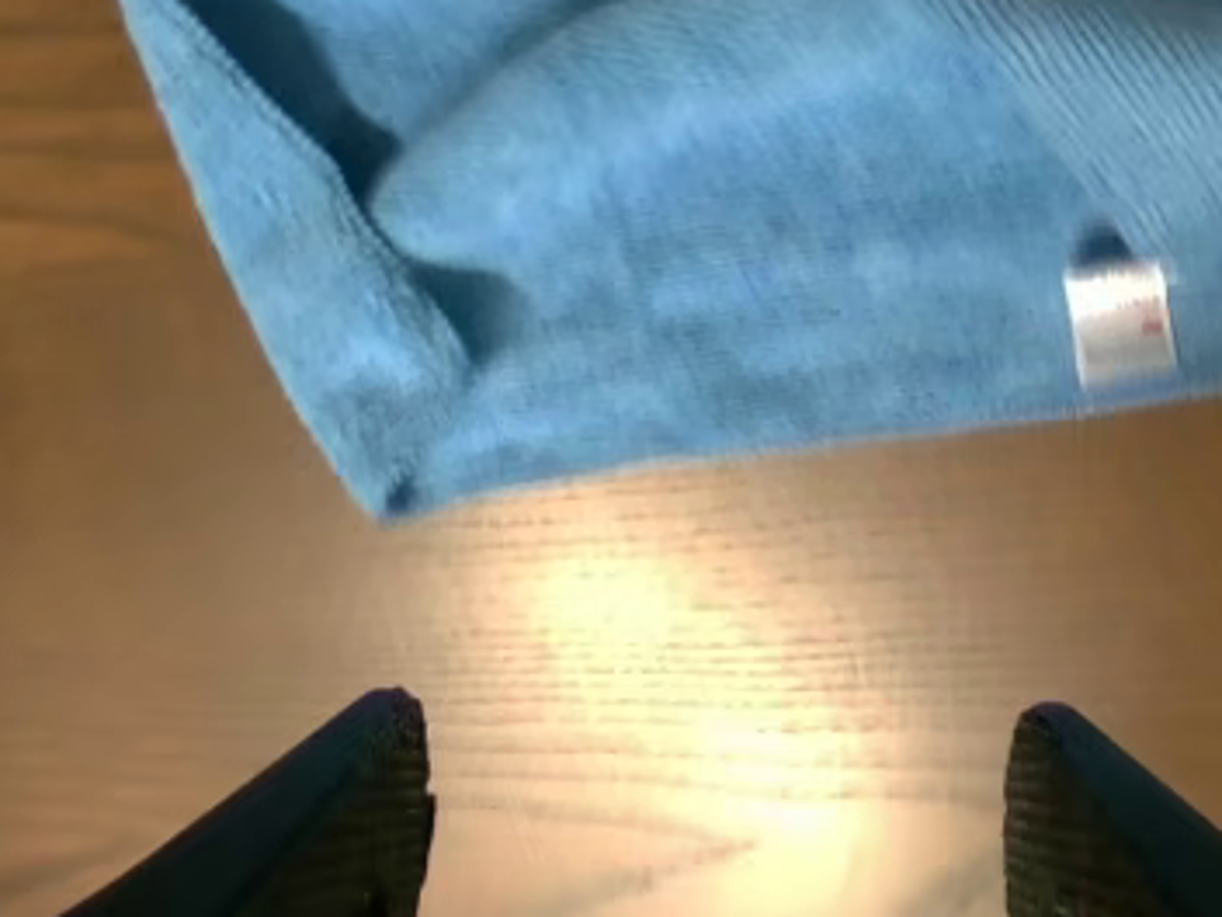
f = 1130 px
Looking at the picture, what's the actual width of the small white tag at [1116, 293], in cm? Close to 2.0 cm.
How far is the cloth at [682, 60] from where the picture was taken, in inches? It's about 9.0 in away.
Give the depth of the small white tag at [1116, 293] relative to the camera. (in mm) Approximately 245 mm.
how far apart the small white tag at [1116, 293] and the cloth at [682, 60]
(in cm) About 10.6 cm.
